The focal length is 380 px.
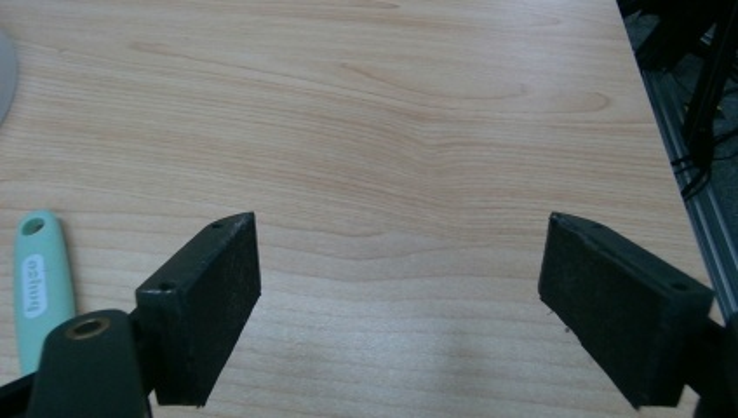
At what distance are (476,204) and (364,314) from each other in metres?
0.066

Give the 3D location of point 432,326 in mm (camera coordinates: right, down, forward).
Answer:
(23, 42, 135)

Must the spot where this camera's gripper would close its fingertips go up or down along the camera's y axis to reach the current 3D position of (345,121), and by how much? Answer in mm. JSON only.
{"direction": "up", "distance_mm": 49}

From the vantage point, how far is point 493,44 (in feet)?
0.699

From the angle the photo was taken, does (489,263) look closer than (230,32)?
Yes

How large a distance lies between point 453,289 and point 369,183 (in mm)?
56

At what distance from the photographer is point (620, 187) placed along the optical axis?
167 millimetres

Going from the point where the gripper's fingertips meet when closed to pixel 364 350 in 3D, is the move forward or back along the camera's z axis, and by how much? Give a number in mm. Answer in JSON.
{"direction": "forward", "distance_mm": 18}

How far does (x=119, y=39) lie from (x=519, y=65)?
0.220 metres

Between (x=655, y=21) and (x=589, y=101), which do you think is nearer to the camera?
(x=589, y=101)

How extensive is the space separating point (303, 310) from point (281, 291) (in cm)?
1.1

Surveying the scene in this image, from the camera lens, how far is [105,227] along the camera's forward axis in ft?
0.497

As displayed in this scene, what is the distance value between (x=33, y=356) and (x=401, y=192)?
0.458 feet

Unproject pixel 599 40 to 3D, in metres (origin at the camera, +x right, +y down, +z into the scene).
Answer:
(0.134, -0.097, 0.218)

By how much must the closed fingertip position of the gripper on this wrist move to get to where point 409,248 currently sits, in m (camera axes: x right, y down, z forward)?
(0.008, 0.009, 0.038)

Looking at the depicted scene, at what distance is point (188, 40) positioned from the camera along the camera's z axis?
20.8cm

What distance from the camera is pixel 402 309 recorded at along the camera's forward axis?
13.8cm

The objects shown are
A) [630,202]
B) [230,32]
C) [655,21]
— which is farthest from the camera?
[655,21]

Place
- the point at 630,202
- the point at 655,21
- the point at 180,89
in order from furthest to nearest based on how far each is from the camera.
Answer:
the point at 655,21
the point at 180,89
the point at 630,202

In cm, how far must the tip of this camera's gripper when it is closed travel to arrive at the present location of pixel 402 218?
4.4

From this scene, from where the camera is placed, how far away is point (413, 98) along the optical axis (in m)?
0.191

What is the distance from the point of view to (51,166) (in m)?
0.165

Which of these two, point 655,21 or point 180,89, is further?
point 655,21

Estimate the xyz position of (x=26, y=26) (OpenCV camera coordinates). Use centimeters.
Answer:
(-19.1, -10.1, 21.1)

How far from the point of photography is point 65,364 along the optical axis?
52mm

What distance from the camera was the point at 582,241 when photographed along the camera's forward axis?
8.1 centimetres

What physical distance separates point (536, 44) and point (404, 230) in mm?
144
